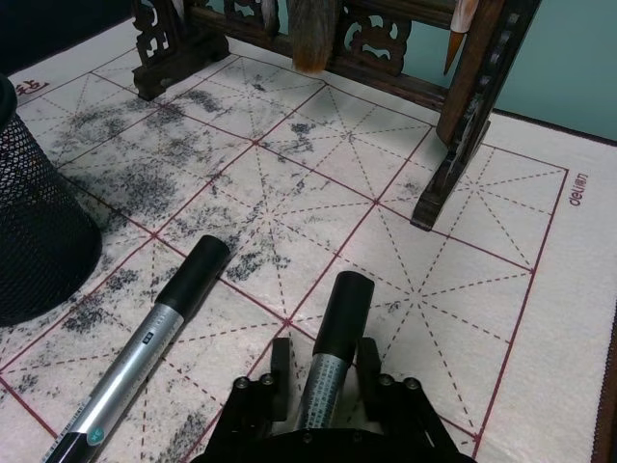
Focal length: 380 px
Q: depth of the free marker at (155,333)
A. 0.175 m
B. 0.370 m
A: A
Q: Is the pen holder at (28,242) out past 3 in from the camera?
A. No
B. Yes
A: B
